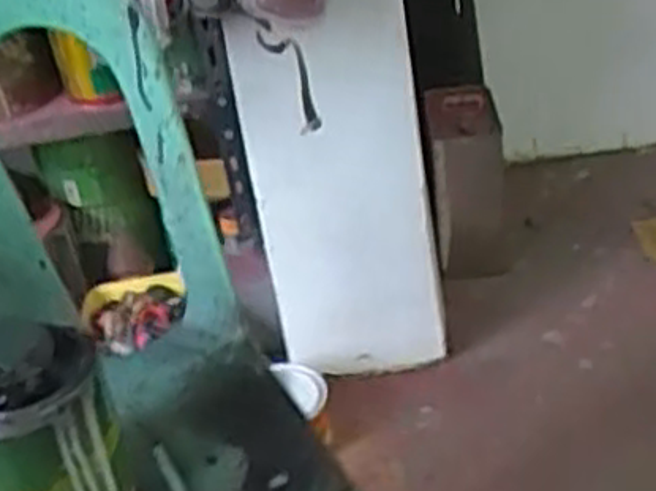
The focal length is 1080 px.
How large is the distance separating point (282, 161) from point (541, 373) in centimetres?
45.7

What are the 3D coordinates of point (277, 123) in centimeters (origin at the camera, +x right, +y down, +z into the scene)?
(-6.3, -15.3, 135.1)

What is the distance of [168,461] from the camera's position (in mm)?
907

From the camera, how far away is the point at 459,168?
162.0 cm

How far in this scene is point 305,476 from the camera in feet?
2.635

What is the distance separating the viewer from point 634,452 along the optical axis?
1308 millimetres

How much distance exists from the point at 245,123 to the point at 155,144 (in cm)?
43.7

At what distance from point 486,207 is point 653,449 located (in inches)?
19.57

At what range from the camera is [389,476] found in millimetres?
1398

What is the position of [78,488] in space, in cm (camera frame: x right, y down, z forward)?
(-18.5, 18.0, 82.6)

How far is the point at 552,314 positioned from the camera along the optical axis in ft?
5.170

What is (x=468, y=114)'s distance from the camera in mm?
1611

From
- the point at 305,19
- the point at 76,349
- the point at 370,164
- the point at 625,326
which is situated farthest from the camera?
the point at 625,326

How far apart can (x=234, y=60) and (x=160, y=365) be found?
49.6cm

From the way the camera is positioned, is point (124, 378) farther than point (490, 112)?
No

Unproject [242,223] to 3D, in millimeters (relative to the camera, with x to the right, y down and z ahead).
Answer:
(-119, -31, 1517)

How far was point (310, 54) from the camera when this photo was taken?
123.2cm

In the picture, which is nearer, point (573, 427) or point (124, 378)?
point (124, 378)

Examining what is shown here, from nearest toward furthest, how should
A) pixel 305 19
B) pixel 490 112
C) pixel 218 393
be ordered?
pixel 218 393 < pixel 305 19 < pixel 490 112

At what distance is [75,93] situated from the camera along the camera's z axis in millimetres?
1492

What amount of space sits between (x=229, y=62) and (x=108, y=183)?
1.537 ft

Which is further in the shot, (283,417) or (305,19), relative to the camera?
(305,19)

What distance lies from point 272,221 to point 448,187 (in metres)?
0.332
